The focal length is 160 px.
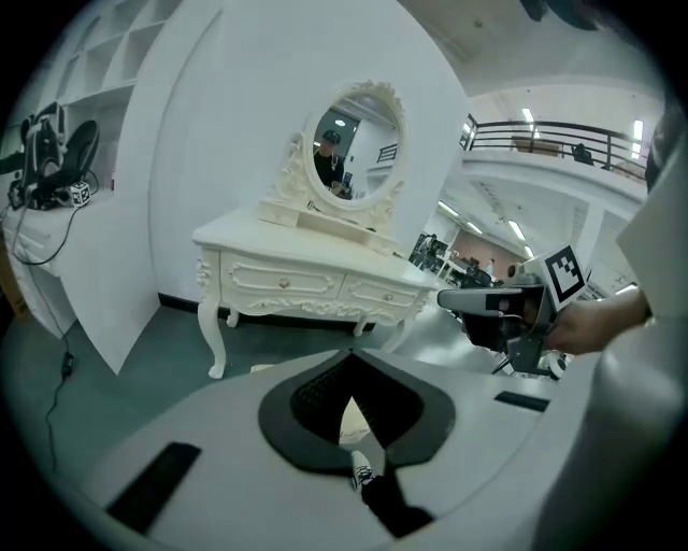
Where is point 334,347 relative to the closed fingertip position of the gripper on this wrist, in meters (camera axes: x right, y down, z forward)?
(-0.078, 0.460, 0.942)

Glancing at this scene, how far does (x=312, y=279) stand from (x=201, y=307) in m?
0.385

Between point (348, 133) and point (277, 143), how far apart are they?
1.025 ft

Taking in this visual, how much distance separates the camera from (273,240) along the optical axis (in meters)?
0.476

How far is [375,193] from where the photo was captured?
29.79 inches

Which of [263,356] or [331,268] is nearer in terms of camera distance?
[331,268]

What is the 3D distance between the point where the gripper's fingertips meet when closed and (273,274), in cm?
40.2

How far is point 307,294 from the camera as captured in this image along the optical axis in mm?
525

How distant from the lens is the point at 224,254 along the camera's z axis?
0.381 m

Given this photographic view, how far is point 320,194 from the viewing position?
680 millimetres

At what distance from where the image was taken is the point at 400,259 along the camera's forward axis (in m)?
0.851

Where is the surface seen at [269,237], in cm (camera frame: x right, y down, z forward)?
(-24.4, -11.1, 49.0)

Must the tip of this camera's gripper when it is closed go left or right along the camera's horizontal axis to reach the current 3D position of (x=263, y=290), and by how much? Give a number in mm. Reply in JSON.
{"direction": "left", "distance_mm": 247}

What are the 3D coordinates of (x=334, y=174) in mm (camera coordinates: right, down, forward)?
(-47, -443, 678)

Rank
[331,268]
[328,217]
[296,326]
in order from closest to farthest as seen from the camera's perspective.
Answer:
[331,268] < [328,217] < [296,326]

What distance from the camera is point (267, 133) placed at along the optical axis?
501 millimetres

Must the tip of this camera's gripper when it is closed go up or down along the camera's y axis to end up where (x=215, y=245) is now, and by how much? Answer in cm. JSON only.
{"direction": "up", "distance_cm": 12.2}

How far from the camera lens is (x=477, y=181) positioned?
236.0 centimetres

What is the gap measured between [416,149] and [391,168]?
176 mm

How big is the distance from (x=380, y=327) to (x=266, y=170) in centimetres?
136.7

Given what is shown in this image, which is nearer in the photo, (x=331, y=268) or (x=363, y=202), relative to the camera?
(x=331, y=268)

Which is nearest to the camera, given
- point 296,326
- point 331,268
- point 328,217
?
point 331,268

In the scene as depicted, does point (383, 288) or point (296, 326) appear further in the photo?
point (296, 326)

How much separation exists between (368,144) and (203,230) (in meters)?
0.752

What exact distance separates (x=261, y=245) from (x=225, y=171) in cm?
44.9

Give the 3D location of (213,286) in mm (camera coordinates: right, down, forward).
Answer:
(-394, 45, 409)

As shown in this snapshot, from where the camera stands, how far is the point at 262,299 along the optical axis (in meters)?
0.466
